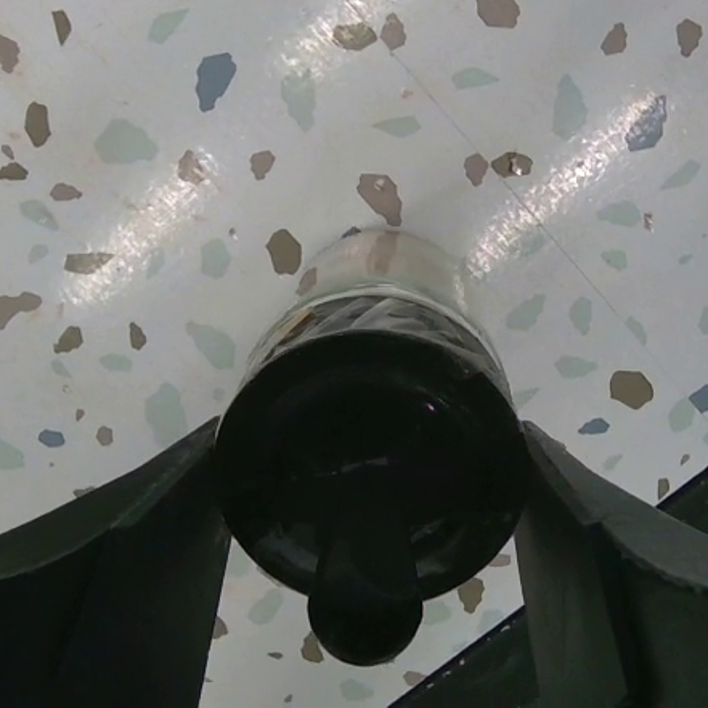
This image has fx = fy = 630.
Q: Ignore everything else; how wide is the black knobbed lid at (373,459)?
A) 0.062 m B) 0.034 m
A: A) 0.062 m
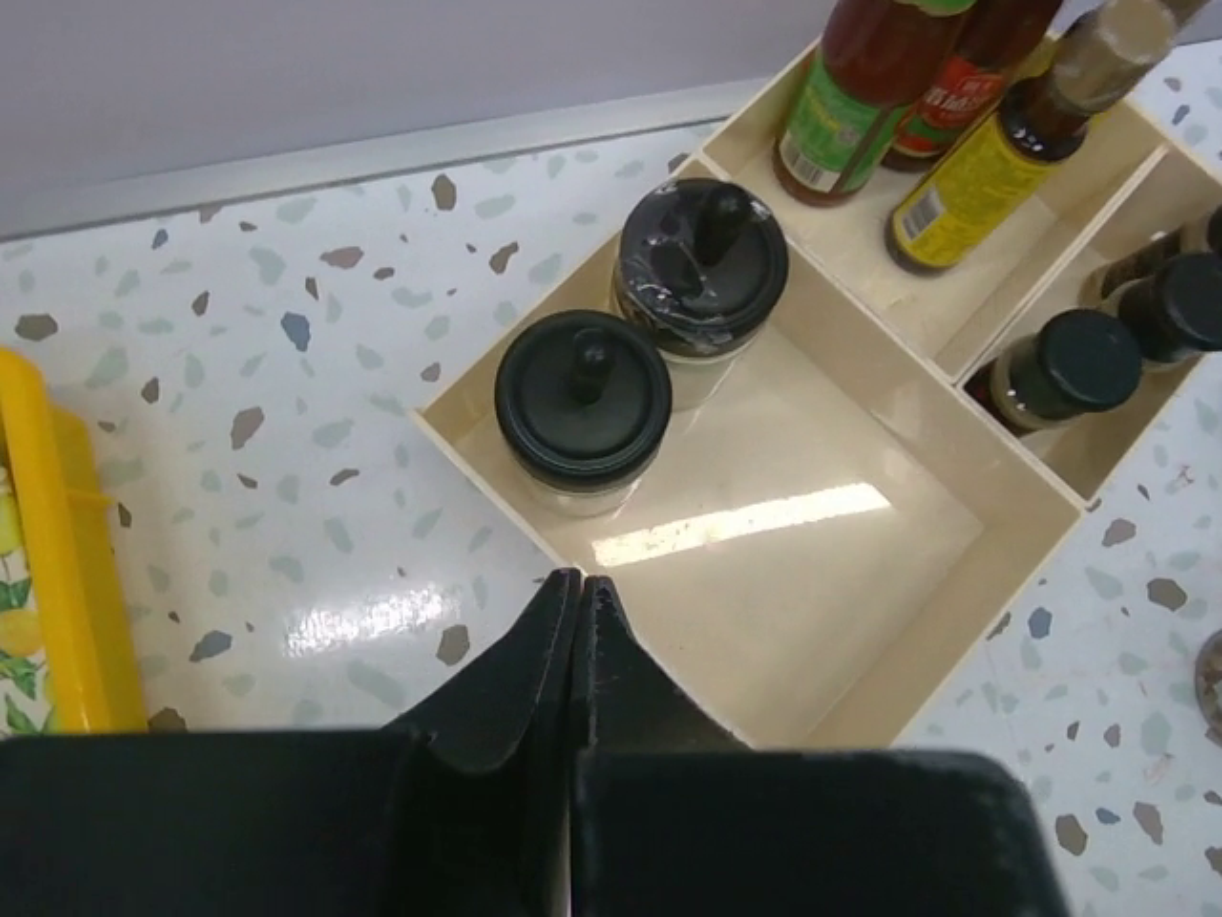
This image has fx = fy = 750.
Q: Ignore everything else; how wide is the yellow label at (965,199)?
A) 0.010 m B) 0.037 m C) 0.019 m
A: B) 0.037 m
